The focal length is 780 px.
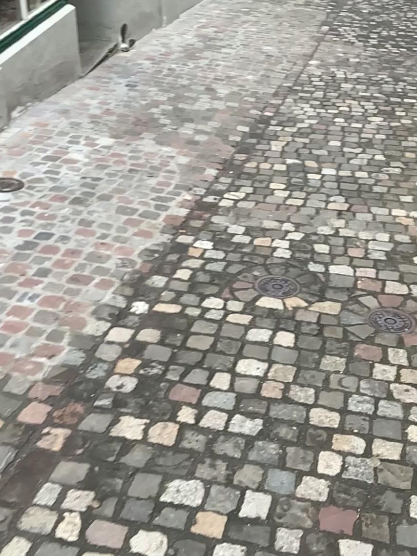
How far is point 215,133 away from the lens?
191 inches

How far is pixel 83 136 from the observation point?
4.64 metres

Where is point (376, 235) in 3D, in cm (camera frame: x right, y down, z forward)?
(79, -20, 363)

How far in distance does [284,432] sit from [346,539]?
432mm

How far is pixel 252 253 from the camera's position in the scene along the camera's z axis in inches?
136

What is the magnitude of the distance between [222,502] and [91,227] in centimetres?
176

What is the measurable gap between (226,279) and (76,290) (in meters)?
0.61

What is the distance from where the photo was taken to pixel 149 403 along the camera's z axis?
253cm

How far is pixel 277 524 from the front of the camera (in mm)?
2091

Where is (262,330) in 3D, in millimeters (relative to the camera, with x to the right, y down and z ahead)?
(203, 193, 2906)

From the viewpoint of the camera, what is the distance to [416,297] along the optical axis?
3125 millimetres

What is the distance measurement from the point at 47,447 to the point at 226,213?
1.80 meters

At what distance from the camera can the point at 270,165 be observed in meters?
4.42

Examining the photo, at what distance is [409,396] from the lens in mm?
2567

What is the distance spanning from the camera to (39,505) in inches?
83.8

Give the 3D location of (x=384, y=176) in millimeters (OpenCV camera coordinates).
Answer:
(981, -566, 4301)
